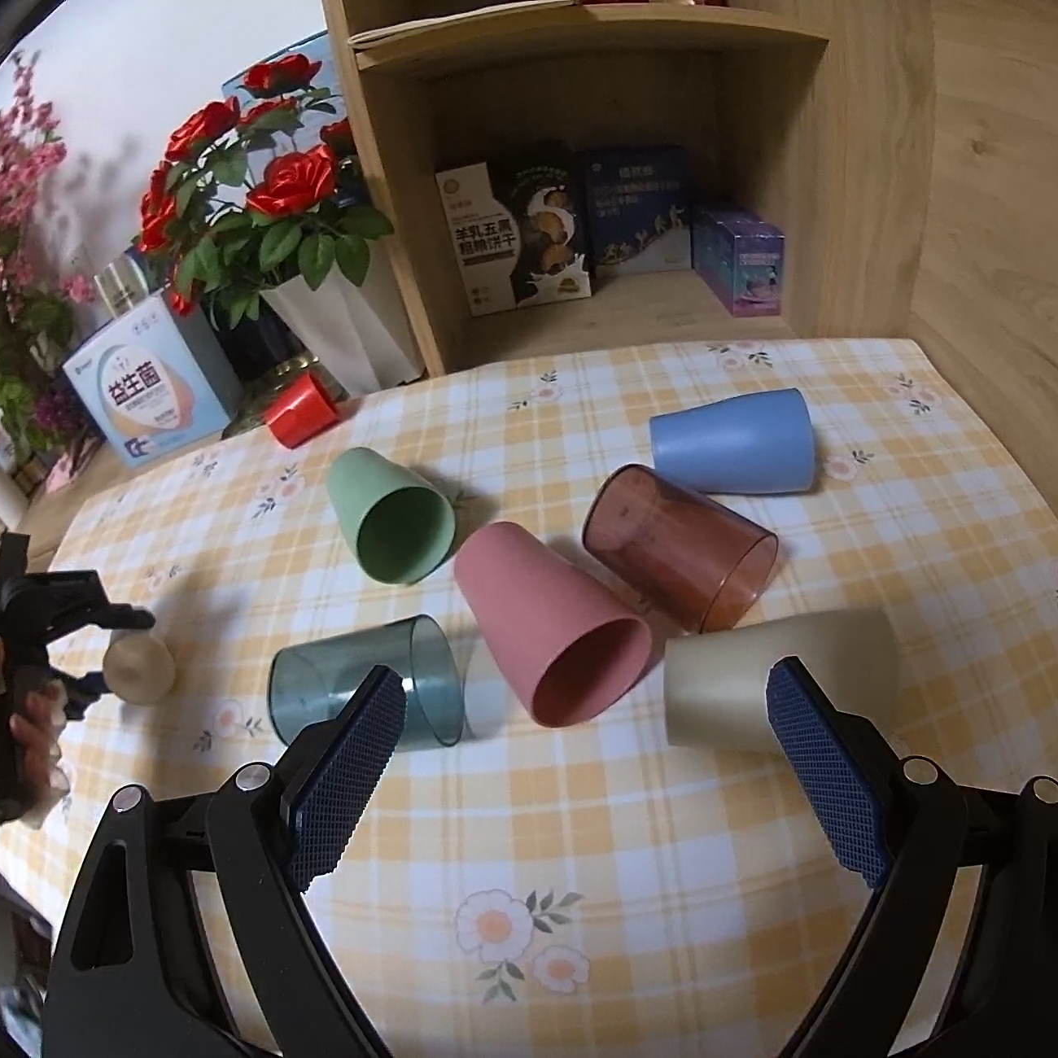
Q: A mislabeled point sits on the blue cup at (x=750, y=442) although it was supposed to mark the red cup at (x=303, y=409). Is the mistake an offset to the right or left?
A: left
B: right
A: B
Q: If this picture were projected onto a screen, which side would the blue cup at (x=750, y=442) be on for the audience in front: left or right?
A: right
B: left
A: A
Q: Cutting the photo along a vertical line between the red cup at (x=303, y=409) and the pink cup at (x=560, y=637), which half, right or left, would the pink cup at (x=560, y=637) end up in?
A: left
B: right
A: B
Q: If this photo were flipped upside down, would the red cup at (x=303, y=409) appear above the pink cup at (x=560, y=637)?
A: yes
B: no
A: B
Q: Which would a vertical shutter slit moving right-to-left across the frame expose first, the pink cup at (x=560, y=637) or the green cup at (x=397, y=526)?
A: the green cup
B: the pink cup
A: B
